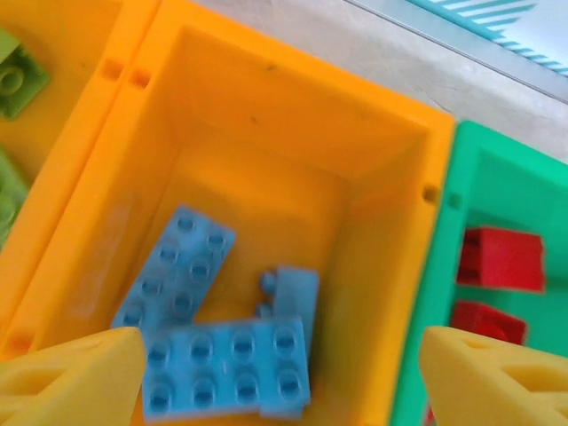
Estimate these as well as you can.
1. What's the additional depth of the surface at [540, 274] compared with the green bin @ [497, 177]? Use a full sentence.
The surface at [540, 274] sits deeper in the scene than the green bin @ [497, 177], by 3.1 centimeters.
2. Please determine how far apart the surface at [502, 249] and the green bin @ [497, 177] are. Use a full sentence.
The segment joining the surface at [502, 249] and the green bin @ [497, 177] has a length of 5.0 centimeters.
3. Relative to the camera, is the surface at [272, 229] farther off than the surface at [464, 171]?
Yep
